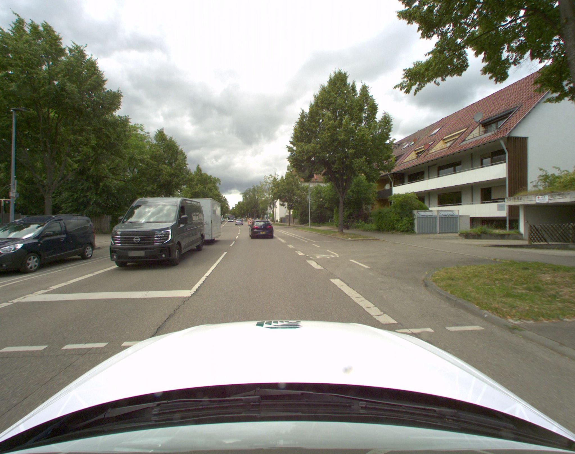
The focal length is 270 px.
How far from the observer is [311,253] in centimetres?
1173

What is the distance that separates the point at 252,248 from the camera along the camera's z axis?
46.3 ft

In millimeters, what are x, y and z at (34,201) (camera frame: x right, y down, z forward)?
(-26241, -2655, 26935)

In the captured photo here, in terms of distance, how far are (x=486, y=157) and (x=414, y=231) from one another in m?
10.4

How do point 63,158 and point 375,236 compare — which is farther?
point 375,236

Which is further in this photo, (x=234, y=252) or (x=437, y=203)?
(x=437, y=203)

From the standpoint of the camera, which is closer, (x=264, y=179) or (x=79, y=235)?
(x=79, y=235)

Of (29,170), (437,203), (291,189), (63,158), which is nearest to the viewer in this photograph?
(29,170)

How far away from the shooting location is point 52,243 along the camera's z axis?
349 inches

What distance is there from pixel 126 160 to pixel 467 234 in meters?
20.3

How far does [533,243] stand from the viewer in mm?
13412

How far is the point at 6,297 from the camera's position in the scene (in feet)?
18.0

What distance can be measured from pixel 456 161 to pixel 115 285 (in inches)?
1153

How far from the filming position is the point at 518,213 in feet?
65.3

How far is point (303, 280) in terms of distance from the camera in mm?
6797

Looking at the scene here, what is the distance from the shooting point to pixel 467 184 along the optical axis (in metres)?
24.4

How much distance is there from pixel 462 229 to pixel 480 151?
8.48 m

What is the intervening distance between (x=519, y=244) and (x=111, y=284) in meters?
17.4

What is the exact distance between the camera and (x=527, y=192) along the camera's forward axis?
16.9m

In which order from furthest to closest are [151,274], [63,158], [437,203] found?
[437,203] > [63,158] > [151,274]

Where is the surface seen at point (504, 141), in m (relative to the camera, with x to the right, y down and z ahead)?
(16.01, -6.31, 20.81)

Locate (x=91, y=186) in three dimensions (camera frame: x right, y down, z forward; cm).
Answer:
(-2029, -409, 2703)

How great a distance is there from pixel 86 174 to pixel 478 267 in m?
32.3
